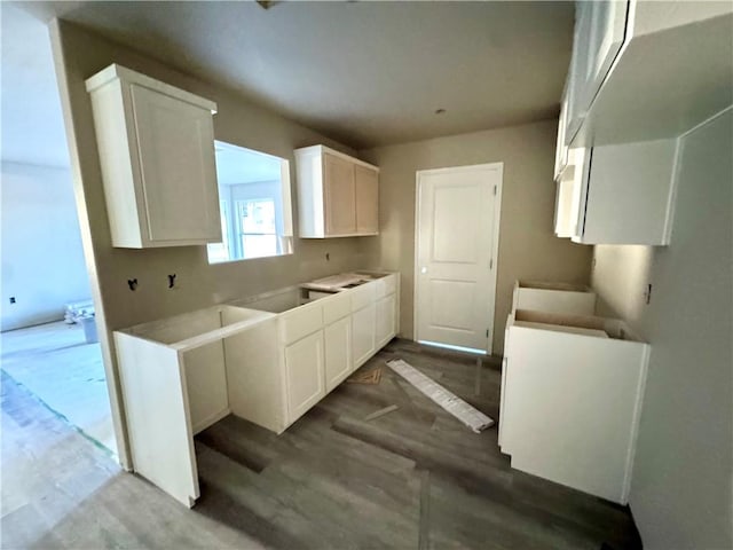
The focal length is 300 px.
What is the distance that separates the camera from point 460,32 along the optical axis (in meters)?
1.57

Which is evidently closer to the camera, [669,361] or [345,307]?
[669,361]

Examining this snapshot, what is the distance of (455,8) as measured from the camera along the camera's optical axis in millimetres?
1389

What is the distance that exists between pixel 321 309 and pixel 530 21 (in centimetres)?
221

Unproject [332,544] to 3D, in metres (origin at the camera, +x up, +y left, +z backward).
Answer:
(-1.31, 0.16, -1.44)

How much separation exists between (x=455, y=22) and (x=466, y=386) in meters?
2.73

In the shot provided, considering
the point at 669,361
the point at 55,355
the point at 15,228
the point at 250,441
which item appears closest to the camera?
the point at 669,361

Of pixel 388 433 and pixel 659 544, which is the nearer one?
pixel 659 544

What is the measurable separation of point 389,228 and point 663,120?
2904 mm

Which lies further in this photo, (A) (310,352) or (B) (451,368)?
(B) (451,368)

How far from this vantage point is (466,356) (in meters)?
3.46

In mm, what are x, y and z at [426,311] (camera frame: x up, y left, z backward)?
(-465, -774, -3826)

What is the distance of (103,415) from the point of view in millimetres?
2412

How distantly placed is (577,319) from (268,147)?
2.77 meters

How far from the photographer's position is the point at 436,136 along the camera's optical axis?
134 inches

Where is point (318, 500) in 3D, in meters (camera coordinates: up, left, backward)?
(-1.27, 0.27, -1.67)

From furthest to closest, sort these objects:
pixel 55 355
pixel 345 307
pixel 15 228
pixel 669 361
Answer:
pixel 15 228 → pixel 55 355 → pixel 345 307 → pixel 669 361

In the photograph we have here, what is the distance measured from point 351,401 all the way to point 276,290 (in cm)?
122

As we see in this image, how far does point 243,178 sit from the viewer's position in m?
5.44

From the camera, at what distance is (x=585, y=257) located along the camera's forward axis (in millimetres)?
2980

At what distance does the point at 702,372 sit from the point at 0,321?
24.4 feet

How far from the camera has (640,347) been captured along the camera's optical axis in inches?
59.3

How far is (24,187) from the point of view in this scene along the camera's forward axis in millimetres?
4562
